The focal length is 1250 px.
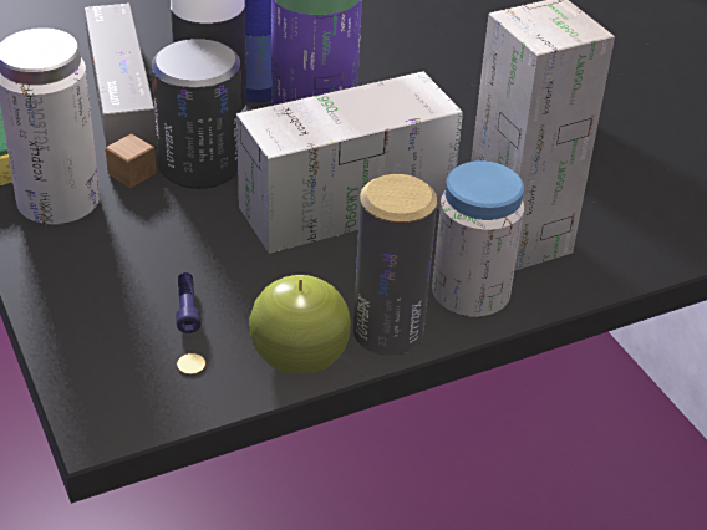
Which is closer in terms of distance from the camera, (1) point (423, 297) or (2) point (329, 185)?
(1) point (423, 297)

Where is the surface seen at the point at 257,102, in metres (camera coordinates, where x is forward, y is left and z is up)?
(1.186, 0.092, 0.155)

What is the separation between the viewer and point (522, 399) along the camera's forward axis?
2049 mm

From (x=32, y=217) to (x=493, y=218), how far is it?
38.5 centimetres

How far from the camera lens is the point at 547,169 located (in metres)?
0.954

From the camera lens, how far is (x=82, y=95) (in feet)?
3.193

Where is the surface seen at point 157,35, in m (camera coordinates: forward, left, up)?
(1.277, 0.202, 0.236)

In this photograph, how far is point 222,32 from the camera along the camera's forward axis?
1.079 m

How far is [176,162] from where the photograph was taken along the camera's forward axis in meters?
1.061

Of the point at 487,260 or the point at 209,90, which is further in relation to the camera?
the point at 209,90

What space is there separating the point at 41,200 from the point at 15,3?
399 millimetres

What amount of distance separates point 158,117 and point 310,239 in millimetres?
167

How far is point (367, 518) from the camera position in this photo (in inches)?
72.90

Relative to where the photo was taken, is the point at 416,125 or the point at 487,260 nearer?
the point at 487,260

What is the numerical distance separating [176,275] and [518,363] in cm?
120.8

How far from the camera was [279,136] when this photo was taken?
0.976 metres

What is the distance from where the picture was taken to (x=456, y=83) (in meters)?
1.224
